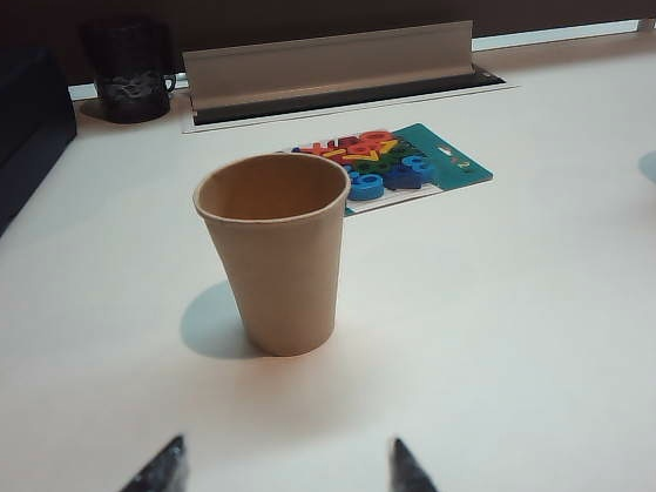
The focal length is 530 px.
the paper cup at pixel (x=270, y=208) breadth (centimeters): 6.1
